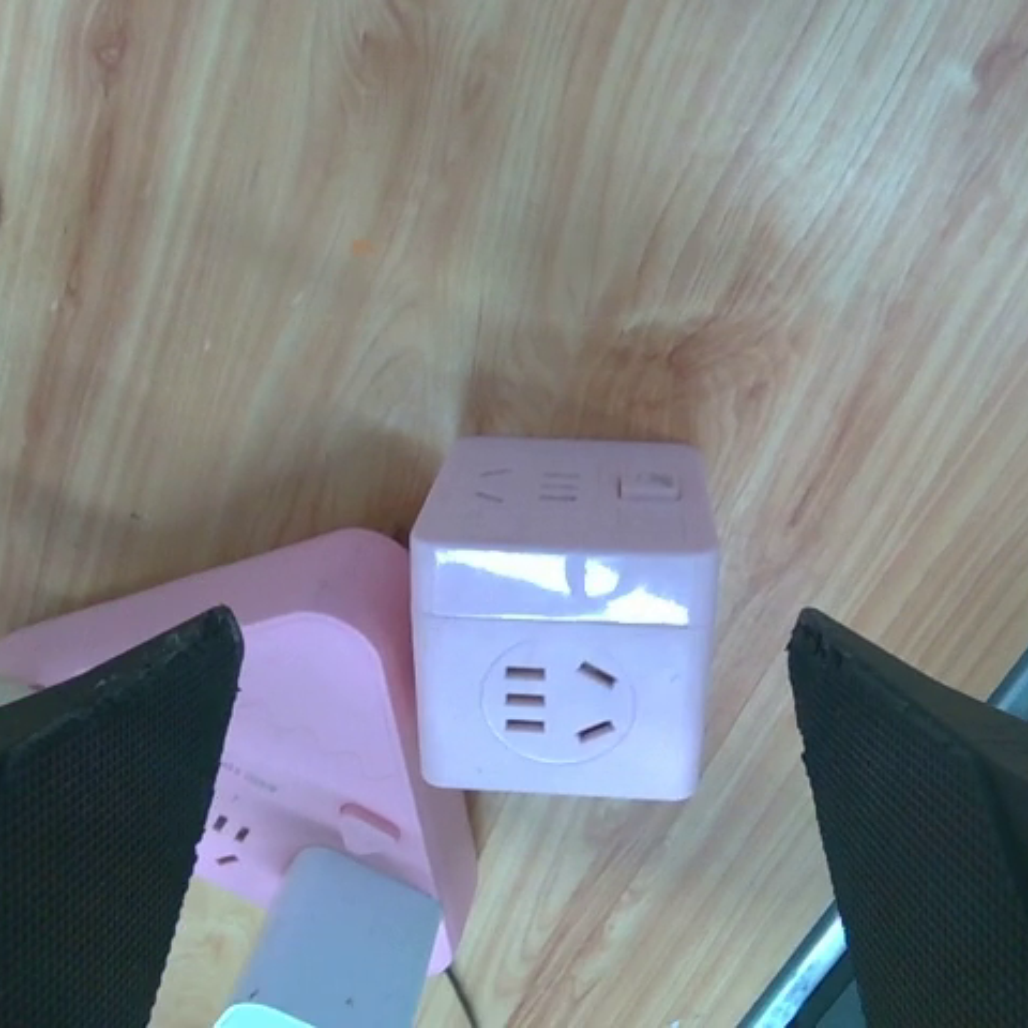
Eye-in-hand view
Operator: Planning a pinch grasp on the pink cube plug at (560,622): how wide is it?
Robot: 5.8 centimetres
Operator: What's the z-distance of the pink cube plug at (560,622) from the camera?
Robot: 17.6 centimetres
